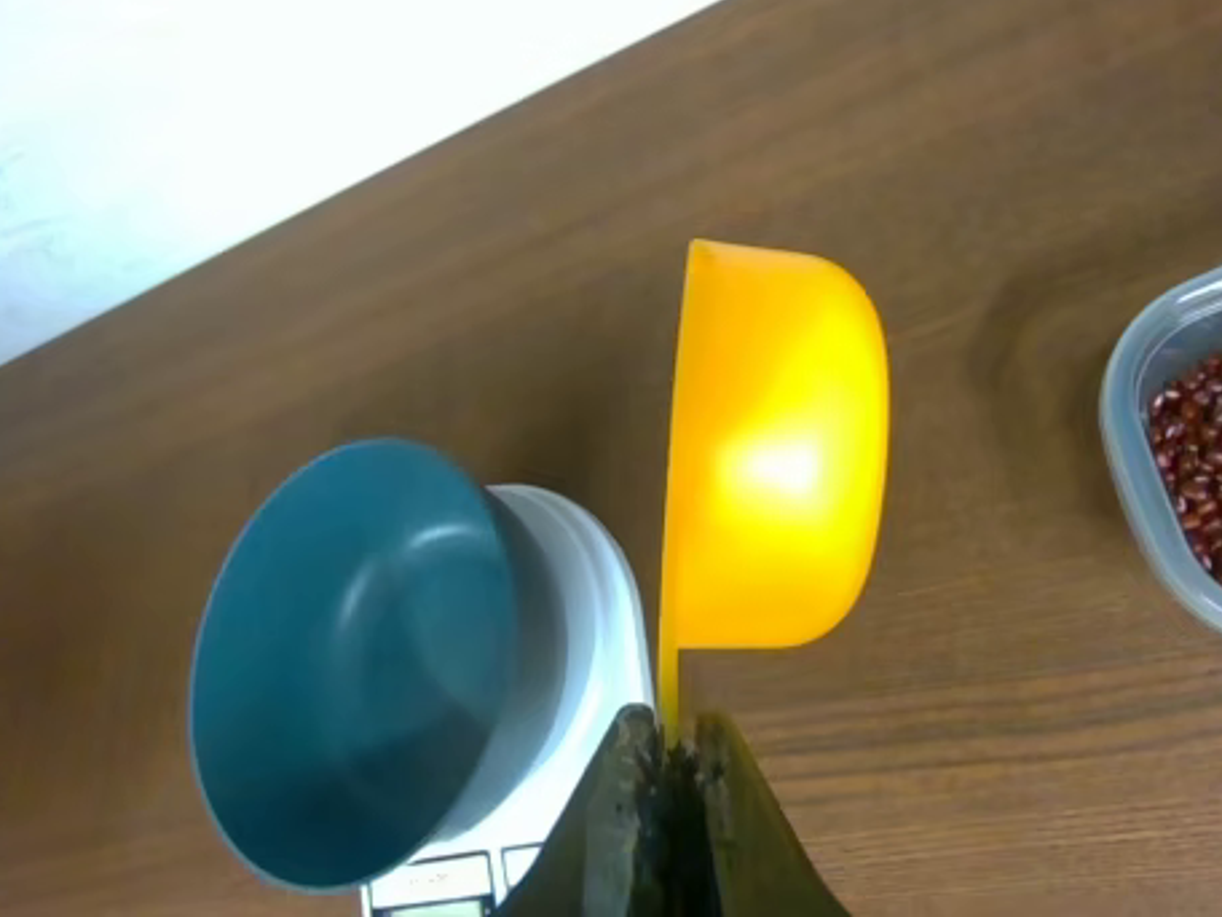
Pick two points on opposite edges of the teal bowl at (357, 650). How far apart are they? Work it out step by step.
Real size ≈ 16.6 cm
Edges: (250, 865), (450, 465)
Size in the image = √((450 − 250)² + (865 − 465)²) = 447 px
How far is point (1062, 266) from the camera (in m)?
0.364
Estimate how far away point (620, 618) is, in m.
0.373
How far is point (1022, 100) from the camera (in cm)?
39.8
